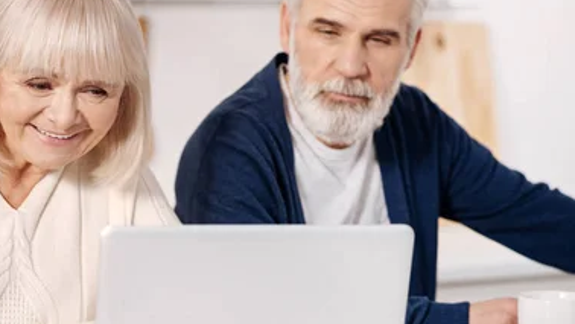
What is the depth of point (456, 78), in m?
4.258
